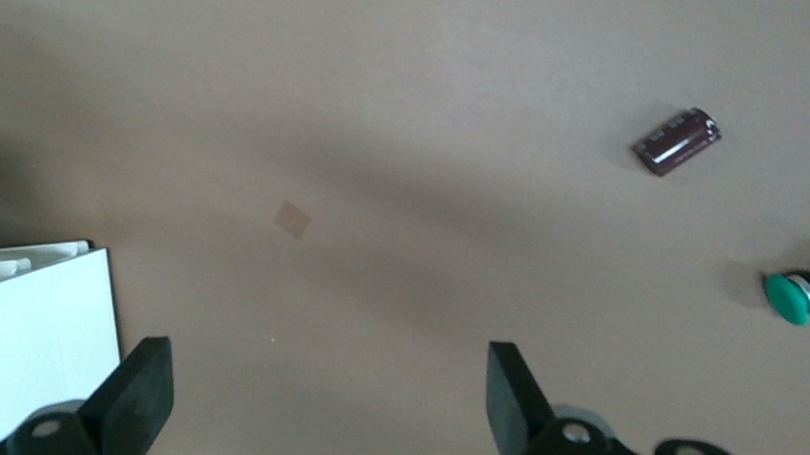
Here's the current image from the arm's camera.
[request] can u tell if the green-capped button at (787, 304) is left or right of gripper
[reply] right
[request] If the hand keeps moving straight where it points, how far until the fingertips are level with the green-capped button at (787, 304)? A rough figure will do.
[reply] 22 cm
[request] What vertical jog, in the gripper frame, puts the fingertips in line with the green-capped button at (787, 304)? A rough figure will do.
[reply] down by 8 cm
